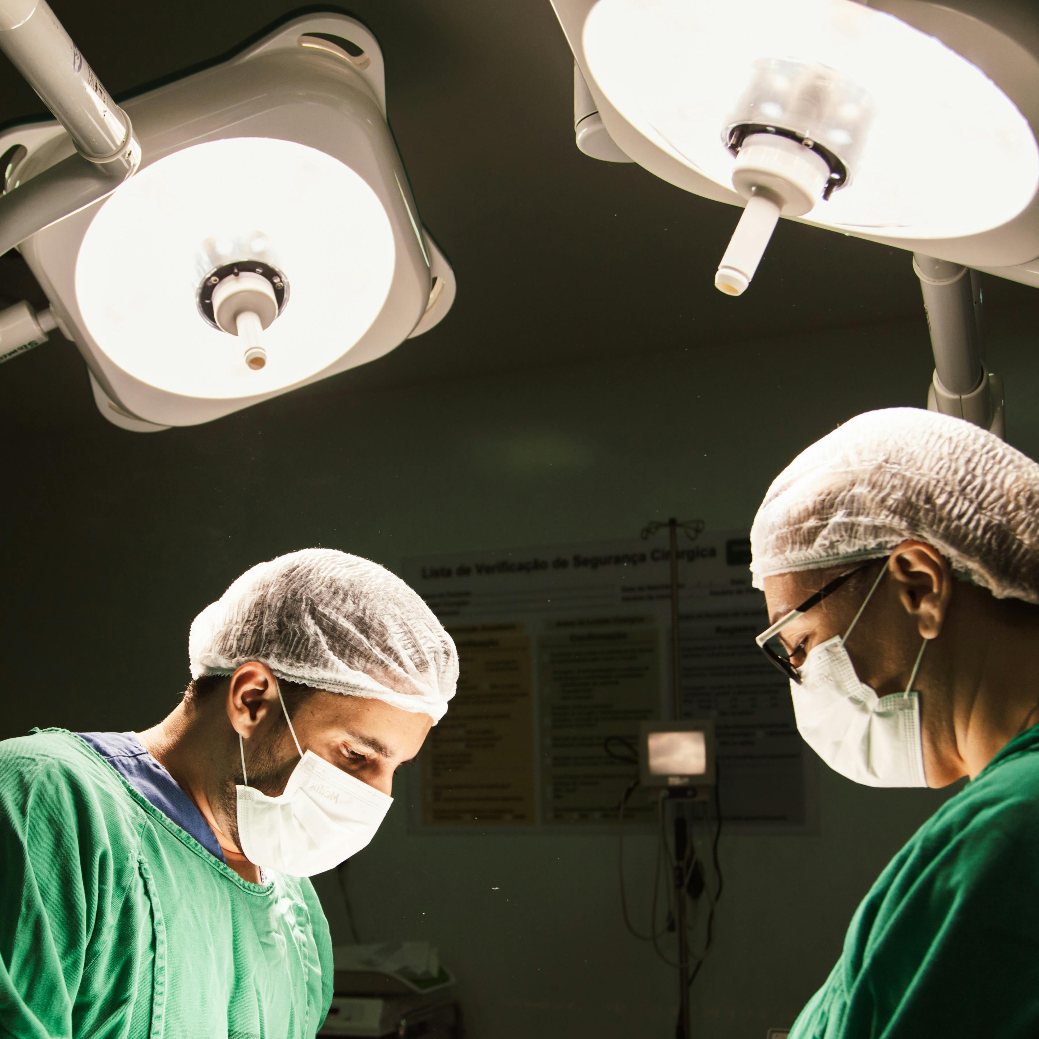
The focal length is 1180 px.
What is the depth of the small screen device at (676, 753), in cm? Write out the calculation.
Opposite edges: (638, 753), (713, 753)
Real size ≈ 16.9 cm
Apparent size = 713 - 638 = 75 px
Distance = focal length * real size / apparent size = 1180 * 16.9 / 75 = 265.9 cm
